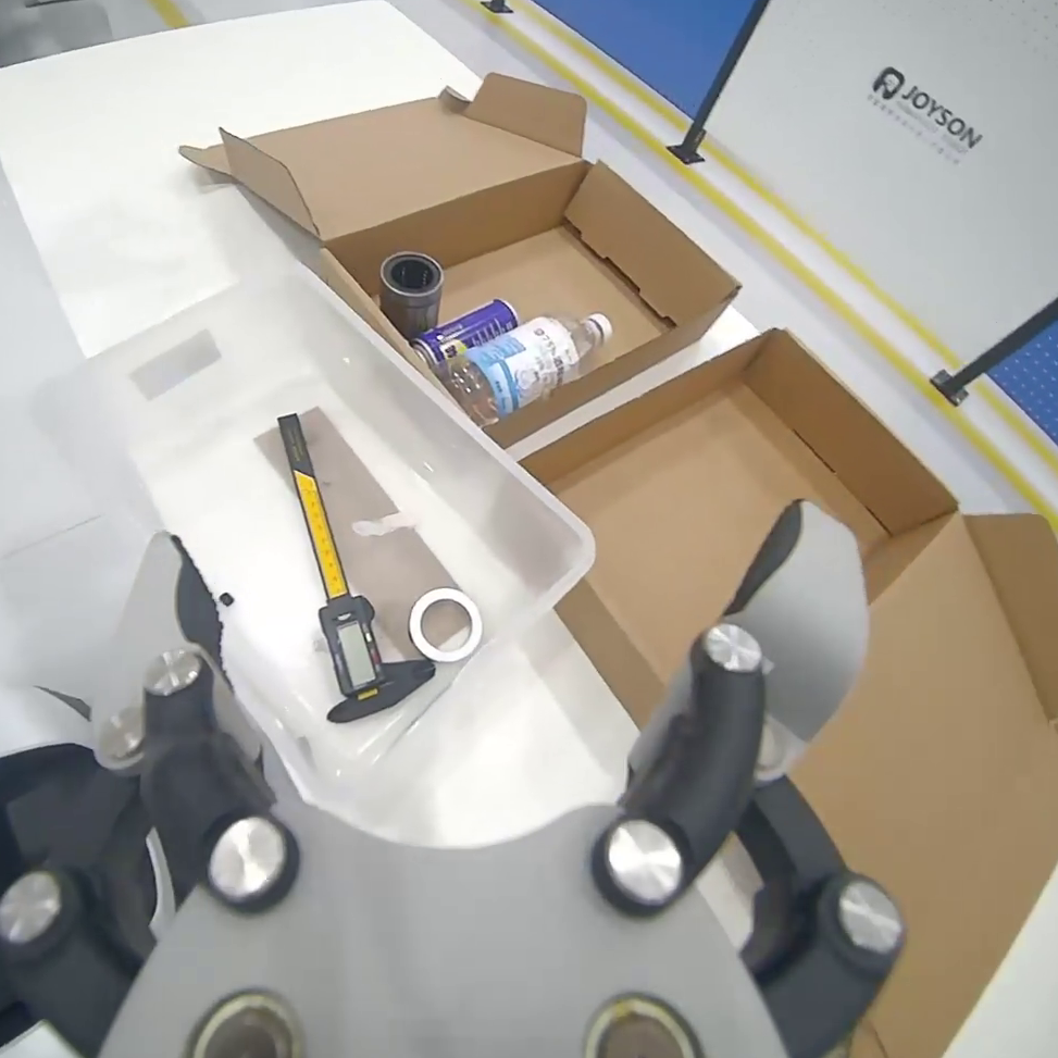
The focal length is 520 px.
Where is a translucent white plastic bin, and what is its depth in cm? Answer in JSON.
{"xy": [257, 353], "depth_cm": 40.5}
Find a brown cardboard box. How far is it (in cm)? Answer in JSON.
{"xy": [958, 769], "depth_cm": 34.4}
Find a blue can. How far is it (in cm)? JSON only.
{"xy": [488, 322], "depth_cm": 43.8}
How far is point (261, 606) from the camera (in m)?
0.353
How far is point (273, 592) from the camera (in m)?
0.358
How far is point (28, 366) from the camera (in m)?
1.263
